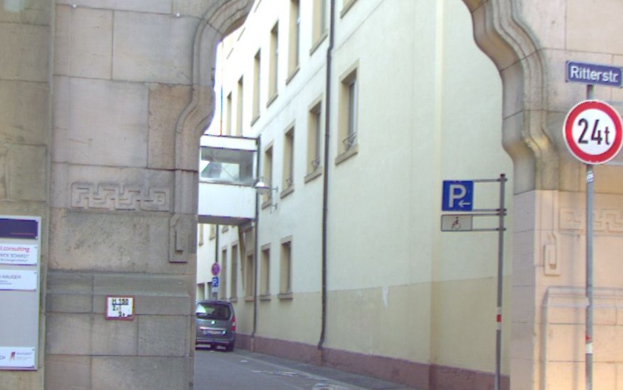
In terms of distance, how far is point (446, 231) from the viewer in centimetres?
1212

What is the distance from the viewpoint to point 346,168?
1688 cm

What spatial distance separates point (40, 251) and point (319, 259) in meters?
12.3

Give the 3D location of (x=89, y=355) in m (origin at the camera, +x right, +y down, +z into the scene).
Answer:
(-1.90, 1.31, 6.16)

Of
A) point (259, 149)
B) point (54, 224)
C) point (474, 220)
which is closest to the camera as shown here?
point (54, 224)

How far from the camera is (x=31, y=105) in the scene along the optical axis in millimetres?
5987

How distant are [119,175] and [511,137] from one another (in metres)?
3.91

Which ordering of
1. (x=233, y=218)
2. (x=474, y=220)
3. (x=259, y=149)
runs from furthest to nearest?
1. (x=233, y=218)
2. (x=259, y=149)
3. (x=474, y=220)

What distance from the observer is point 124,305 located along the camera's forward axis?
6.29m

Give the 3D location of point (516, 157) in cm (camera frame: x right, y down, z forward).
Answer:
(203, -33, 792)

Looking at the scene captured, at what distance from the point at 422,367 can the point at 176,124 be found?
282 inches

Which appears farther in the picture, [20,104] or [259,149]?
[259,149]

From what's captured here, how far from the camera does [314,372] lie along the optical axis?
15.2m

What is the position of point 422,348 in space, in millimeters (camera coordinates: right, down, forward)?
(1818, 2423, 12357)

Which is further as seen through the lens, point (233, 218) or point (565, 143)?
point (233, 218)

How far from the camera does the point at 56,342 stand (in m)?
6.10

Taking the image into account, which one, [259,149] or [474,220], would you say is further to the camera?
[259,149]

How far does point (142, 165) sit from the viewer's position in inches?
260

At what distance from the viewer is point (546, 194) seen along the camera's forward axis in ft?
25.2

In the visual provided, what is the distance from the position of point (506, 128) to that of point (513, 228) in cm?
96

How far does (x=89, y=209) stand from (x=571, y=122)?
4587mm

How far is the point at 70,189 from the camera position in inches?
251

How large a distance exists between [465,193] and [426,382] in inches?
132
